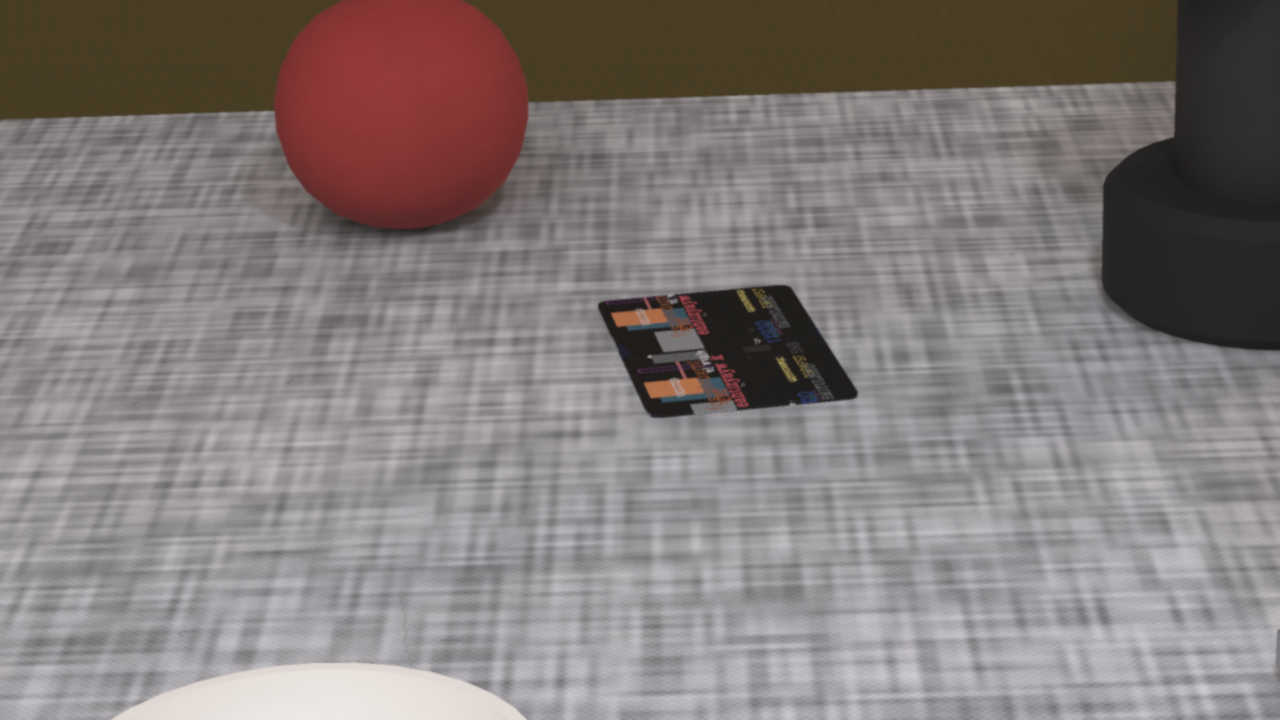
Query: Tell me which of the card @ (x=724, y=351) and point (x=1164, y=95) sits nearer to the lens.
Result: That would be the card @ (x=724, y=351).
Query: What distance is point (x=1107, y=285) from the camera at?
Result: 850 mm or so.
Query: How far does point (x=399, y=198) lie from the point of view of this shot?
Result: The depth is 908 mm.
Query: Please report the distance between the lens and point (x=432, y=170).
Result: Roughly 903 mm.
